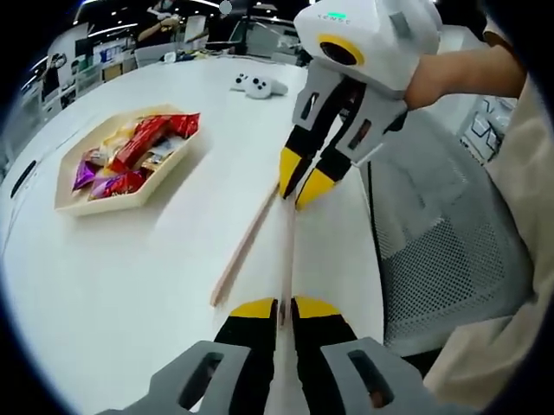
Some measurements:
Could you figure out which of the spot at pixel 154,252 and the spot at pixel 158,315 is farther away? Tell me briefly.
The spot at pixel 154,252, by depth.
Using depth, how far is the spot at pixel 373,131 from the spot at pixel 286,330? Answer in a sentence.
The distance is about 156 mm.
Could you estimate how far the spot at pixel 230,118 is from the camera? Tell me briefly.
About 273 mm from the camera.
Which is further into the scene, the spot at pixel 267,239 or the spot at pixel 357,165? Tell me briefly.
The spot at pixel 267,239.
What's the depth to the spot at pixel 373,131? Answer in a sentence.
I'd say 113 mm.
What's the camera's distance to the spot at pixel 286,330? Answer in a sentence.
Its depth is about 110 mm.
